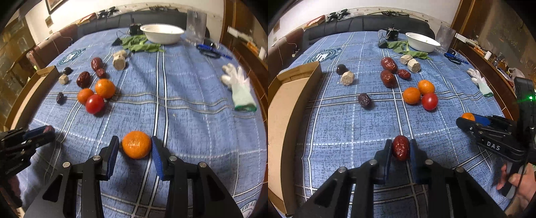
Of the wrinkled red date at (401, 147) and pixel (367, 101), which one is farther from the camera?
A: the wrinkled red date at (401, 147) B: pixel (367, 101)
B
Find the depth of the dark date at (363, 100).
A: 14.7 centimeters B: 9.3 centimeters
A
I need the depth offset of the white glove at (480, 82) relative to the red tomato at (430, 101), please.
A: 7.2 centimeters B: 11.3 centimeters
B
Which is at a greater distance from the camera, pixel (389, 54) or pixel (413, 78)?
A: pixel (413, 78) B: pixel (389, 54)
B
From the camera, how far is pixel (355, 51)?
A: 56.7 centimeters B: 122.3 centimeters C: 12.2 centimeters D: 26.3 centimeters
D
If I drew a straight line from the dark date at (363, 100) to pixel (367, 101), how long would it be?
0.6 centimeters
What depth would a depth sensor at the camera report for pixel (406, 151)?
A: 5.1 centimeters B: 11.0 centimeters C: 7.5 centimeters D: 3.5 centimeters
B
